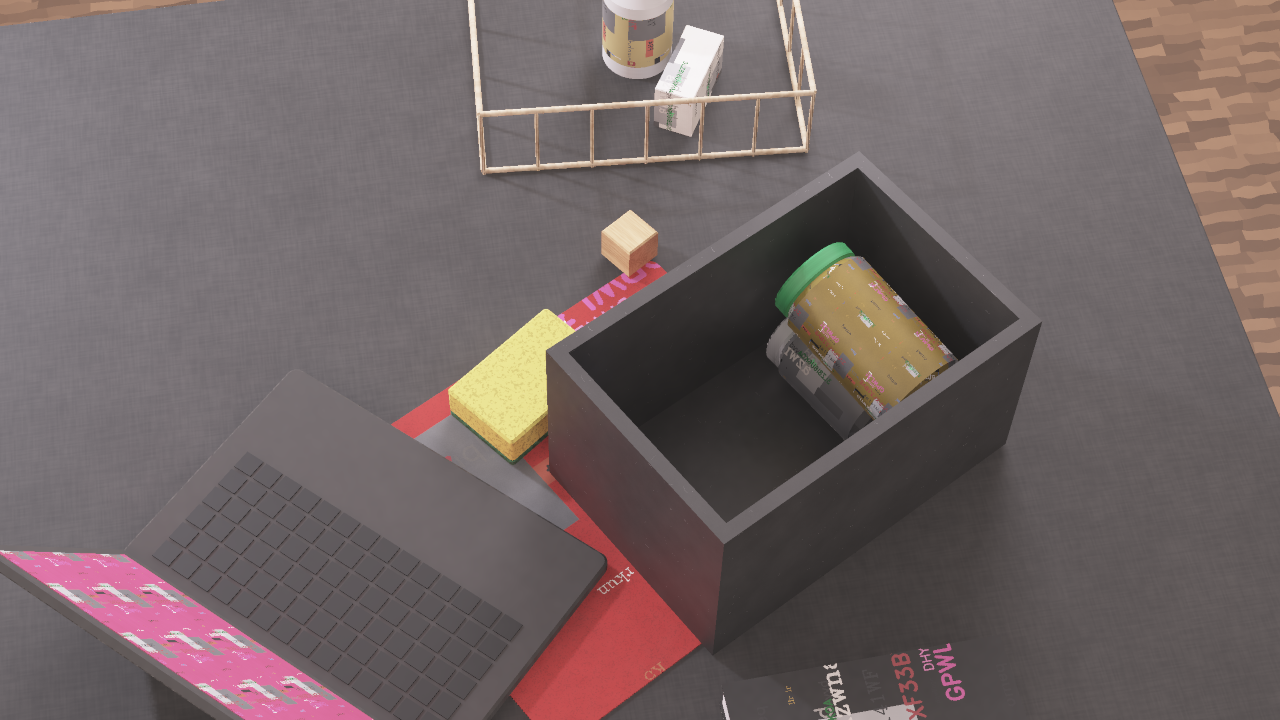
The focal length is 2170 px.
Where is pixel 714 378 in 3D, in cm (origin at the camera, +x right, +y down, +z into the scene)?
(6.0, 1.5, 174.2)

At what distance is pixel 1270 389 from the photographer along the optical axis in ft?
8.876

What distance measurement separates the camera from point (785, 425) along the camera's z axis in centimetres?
171.8

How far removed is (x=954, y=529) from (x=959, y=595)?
57 mm

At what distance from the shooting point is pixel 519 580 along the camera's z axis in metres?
1.627

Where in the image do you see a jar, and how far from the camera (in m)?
[861, 329], 1.600 m

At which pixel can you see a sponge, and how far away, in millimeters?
[510,390], 1694 millimeters

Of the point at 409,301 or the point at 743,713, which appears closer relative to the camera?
the point at 743,713

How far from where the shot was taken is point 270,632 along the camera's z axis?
5.245 ft

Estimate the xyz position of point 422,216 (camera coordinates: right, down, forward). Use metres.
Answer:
(-0.184, -0.121, 1.833)

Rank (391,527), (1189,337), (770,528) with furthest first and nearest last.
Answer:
(1189,337)
(391,527)
(770,528)

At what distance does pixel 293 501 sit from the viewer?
166.1 cm

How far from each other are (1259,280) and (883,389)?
1.360 meters

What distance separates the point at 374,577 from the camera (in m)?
1.625

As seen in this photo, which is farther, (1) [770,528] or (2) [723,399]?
(2) [723,399]

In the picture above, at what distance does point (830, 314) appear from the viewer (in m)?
1.608

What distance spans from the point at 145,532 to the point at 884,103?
2.424 feet

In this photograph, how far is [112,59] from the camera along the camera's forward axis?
75.76 inches

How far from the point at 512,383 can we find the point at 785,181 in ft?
1.069
